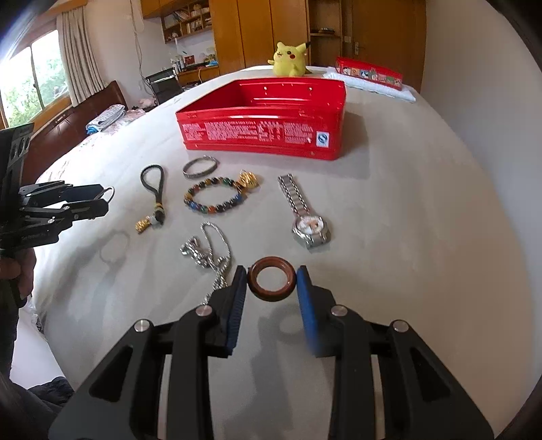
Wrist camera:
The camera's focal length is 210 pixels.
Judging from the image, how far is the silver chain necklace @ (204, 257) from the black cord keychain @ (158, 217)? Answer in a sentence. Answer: The straight-line distance between the silver chain necklace @ (204, 257) and the black cord keychain @ (158, 217) is 79 millimetres.
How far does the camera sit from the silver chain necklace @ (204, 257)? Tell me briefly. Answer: The silver chain necklace @ (204, 257) sits 169 millimetres from the camera.
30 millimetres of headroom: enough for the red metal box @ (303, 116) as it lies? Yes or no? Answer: no
